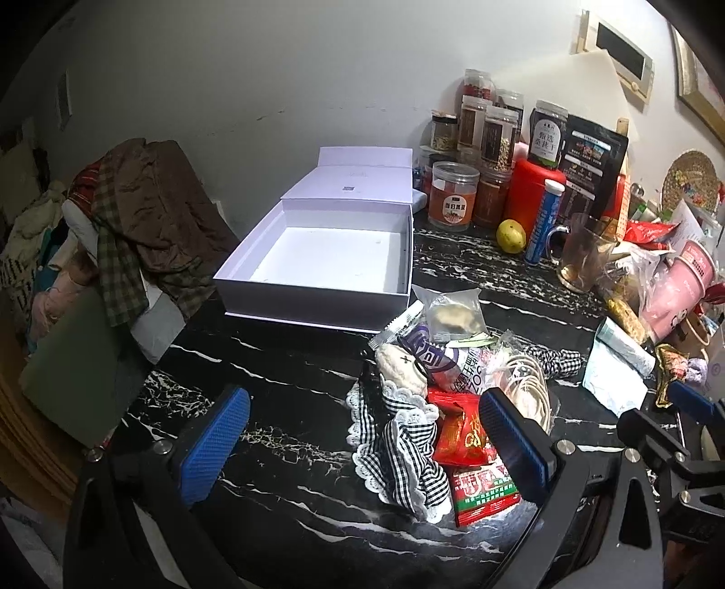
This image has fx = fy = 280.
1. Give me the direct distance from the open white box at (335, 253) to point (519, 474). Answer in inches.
15.0 inches
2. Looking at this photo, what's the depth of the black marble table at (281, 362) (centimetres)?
27.7 centimetres
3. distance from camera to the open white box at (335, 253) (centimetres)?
41.3 centimetres
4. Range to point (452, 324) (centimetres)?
29.6 centimetres
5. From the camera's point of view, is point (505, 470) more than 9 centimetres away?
yes
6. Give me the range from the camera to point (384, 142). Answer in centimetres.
60.1 centimetres
